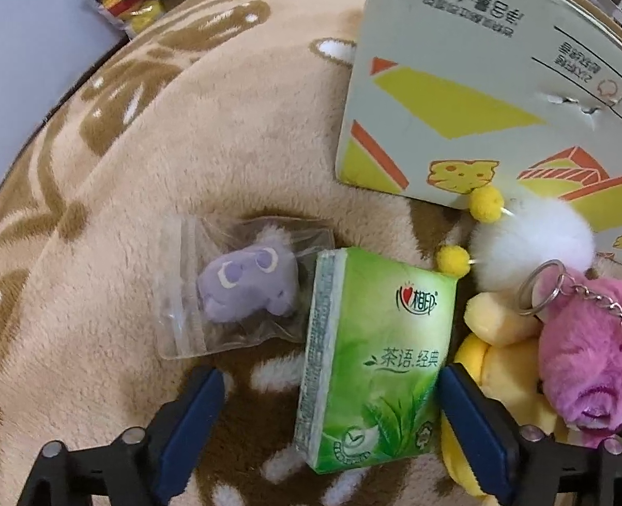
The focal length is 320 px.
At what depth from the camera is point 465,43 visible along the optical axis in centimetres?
6.6

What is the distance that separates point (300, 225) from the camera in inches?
5.54

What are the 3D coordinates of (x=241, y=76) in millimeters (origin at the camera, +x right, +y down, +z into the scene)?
(-45, -113, 178)

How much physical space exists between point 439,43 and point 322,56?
141 mm

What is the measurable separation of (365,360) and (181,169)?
128mm

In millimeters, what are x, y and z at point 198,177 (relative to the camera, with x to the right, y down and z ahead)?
(-56, -39, 150)

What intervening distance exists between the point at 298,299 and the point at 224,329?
3.2 centimetres

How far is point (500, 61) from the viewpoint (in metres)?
0.07

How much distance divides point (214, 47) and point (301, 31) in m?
0.07

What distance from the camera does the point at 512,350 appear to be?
99mm

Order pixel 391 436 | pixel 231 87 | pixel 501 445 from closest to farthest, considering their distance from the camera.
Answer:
1. pixel 501 445
2. pixel 391 436
3. pixel 231 87

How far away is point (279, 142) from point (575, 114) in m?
0.13

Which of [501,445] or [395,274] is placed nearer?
[501,445]

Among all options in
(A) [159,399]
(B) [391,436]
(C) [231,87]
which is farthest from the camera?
(C) [231,87]

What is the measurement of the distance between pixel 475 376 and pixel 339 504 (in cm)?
8.2

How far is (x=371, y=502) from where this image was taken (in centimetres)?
10.8

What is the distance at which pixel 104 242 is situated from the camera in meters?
0.14

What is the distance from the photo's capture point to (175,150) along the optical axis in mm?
158

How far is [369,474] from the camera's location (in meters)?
0.11

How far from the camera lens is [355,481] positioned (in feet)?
0.36

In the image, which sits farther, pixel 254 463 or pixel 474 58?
pixel 254 463

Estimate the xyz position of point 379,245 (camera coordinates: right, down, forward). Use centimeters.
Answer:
(3.0, -0.3, 13.7)

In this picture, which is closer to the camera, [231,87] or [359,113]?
[359,113]
